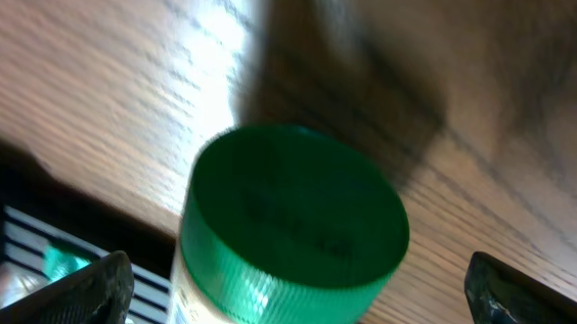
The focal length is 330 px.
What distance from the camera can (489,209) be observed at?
130 millimetres

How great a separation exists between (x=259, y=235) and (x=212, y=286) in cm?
1.8

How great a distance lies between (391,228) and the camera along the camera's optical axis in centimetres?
9.5

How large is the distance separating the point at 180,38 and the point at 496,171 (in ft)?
0.401

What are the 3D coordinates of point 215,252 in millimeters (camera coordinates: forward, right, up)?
(79, -17, -22)

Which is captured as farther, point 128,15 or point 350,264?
point 128,15

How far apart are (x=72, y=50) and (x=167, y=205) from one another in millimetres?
77

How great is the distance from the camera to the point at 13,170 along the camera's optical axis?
0.549 ft

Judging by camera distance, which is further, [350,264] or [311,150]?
[311,150]

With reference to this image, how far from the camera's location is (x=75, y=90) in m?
0.133

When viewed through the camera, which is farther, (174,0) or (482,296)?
(174,0)

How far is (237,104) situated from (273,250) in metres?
0.063

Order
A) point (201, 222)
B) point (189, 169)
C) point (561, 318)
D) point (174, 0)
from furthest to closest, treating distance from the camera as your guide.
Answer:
point (189, 169) > point (174, 0) > point (201, 222) > point (561, 318)

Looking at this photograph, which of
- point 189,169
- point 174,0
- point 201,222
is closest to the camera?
point 201,222

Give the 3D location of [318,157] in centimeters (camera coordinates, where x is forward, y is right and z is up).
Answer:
(10.5, 1.0, 0.1)

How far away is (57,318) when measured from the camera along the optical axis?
0.232 ft

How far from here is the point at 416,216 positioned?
0.138m

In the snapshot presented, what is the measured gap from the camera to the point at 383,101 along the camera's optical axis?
11.3cm

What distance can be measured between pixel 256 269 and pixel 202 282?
19 millimetres

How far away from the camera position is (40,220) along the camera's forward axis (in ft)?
0.516

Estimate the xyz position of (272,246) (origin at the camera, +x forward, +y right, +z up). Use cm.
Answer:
(8.0, -0.4, -2.0)

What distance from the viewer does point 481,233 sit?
13.8 cm

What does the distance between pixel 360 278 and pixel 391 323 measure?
0.129m
